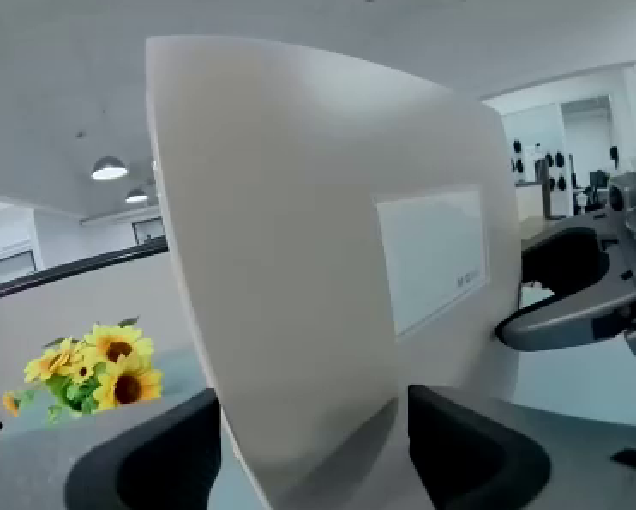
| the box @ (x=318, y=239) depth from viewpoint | 8 cm |
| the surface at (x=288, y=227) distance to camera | 7 cm |
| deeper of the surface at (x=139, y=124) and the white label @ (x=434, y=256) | the surface at (x=139, y=124) |
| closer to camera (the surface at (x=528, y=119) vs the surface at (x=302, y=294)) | the surface at (x=302, y=294) |
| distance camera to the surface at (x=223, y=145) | 6 cm |
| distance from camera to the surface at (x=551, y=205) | 238 cm |
